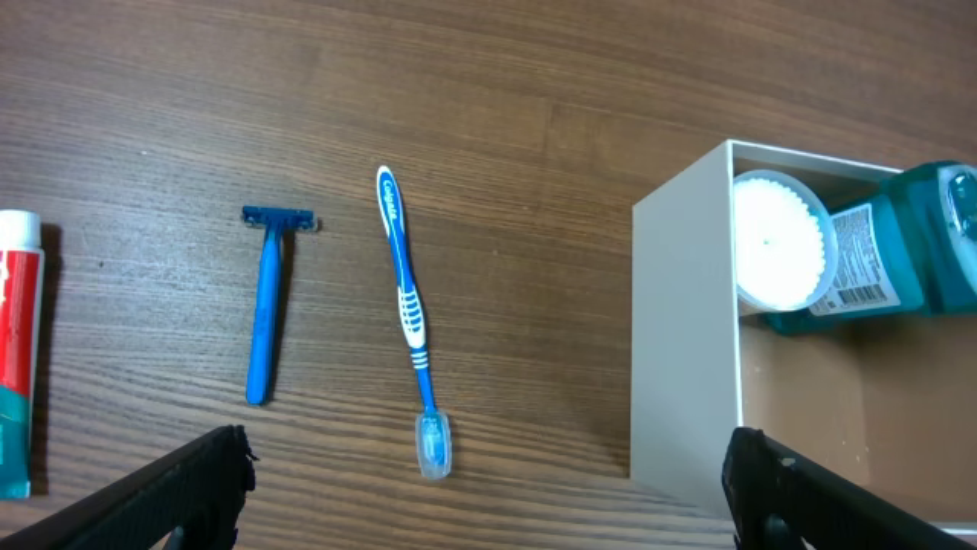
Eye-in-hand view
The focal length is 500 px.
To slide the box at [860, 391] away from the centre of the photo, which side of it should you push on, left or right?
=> Left.
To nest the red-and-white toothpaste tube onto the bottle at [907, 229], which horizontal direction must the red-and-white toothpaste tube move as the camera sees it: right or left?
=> Right.
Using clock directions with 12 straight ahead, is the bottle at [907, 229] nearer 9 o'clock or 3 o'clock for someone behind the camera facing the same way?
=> 3 o'clock.
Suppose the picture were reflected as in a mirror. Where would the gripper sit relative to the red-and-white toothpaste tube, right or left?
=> Left.
